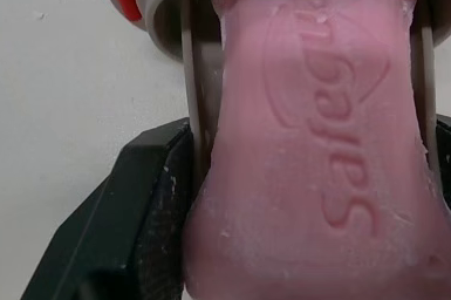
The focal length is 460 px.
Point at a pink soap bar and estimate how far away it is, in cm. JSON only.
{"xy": [317, 202], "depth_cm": 7.1}
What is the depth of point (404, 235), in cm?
7.0
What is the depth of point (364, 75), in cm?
7.9
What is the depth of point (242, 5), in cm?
8.3
